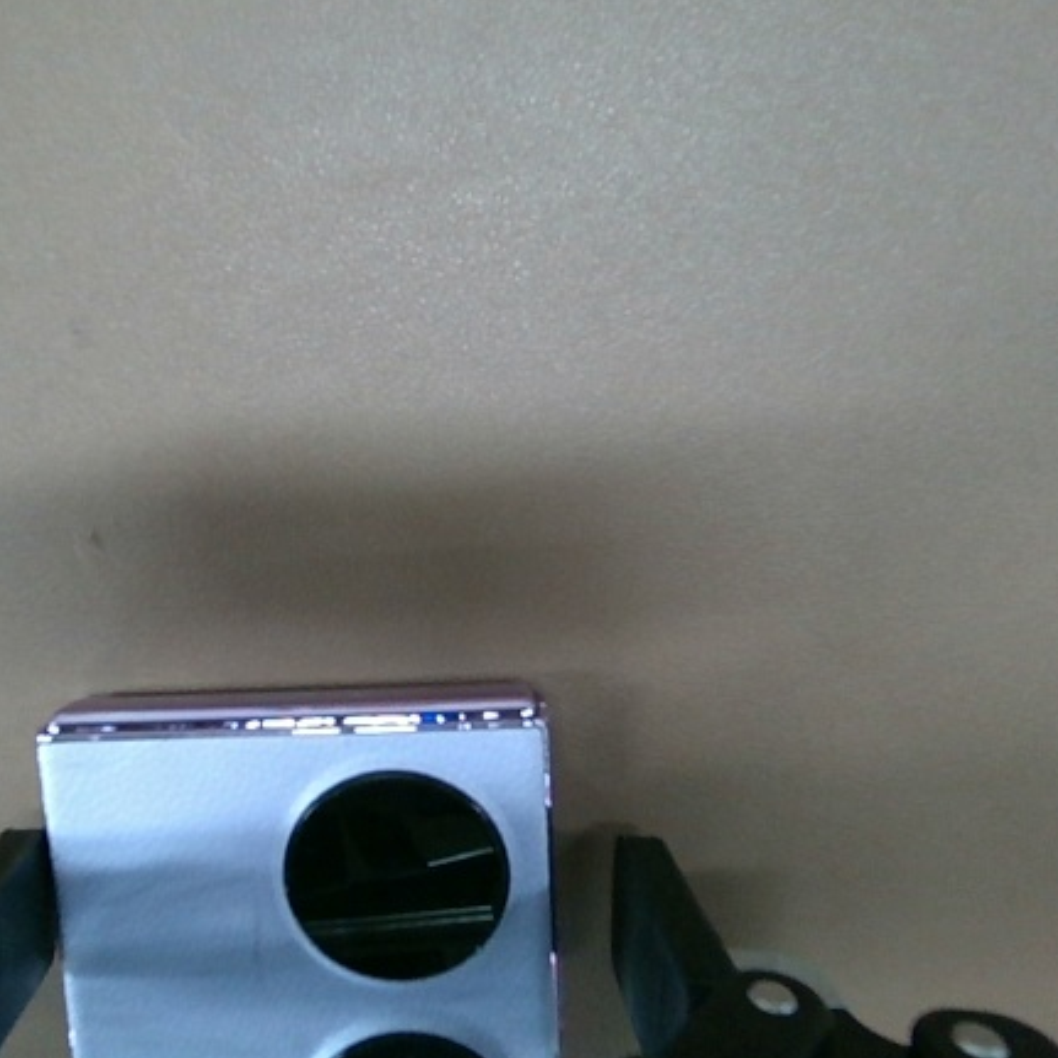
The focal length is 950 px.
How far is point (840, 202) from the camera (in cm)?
13.3
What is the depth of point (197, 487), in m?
0.143
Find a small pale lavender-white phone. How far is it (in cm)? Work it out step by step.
Position in the image: (295, 865)
Opposite edges: (59, 894), (550, 876)
Size in the image = sqrt((550 - 59)^2 + (894 - 876)^2) = 491 px
Real size: about 7.1 cm
Depth = focal length * real size / size in the image = 950 * 7.1 / 491 = 13.7 cm
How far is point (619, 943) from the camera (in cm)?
14.2
